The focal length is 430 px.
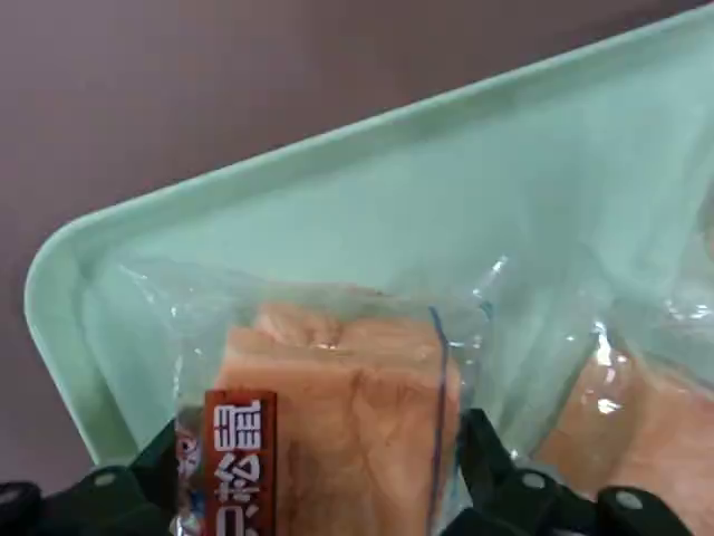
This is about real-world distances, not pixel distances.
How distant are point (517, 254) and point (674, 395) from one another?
75 mm

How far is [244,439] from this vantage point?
0.381 ft

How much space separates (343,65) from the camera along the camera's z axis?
0.504ft

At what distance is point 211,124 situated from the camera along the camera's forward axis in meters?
0.155

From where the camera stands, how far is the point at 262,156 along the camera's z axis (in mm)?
152

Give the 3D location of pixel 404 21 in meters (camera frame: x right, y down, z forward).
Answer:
(0.016, -0.089, 0.152)

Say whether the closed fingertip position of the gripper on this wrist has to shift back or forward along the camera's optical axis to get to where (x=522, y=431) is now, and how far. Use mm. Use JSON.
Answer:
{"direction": "forward", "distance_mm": 23}

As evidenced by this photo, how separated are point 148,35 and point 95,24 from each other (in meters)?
0.018

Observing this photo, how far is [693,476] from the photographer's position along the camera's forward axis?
0.153 meters

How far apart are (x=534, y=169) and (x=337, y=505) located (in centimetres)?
13.4

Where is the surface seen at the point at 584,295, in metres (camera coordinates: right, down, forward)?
(0.090, 0.008, 0.171)

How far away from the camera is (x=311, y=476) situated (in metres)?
0.122

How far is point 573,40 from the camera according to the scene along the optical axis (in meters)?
0.156

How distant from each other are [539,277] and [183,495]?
142 millimetres

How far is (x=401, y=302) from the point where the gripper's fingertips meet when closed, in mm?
48

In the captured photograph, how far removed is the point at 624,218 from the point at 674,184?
2.3 cm

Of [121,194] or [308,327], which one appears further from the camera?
[121,194]

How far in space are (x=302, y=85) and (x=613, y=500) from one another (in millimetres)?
150

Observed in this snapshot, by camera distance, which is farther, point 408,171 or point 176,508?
point 408,171

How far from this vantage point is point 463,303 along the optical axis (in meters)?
0.169

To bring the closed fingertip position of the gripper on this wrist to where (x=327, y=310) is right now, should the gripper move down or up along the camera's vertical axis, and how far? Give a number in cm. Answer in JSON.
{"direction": "up", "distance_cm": 3.7}

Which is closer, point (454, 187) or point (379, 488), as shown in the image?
point (379, 488)

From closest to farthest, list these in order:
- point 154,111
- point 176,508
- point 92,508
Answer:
point 92,508
point 176,508
point 154,111

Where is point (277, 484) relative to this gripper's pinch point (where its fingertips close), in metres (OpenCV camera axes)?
(-0.014, 0.008, -0.036)

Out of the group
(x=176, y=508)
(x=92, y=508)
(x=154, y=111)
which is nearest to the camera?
(x=92, y=508)

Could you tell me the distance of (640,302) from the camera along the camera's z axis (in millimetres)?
173

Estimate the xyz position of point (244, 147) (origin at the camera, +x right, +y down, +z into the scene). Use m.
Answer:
(-0.041, -0.046, 0.157)
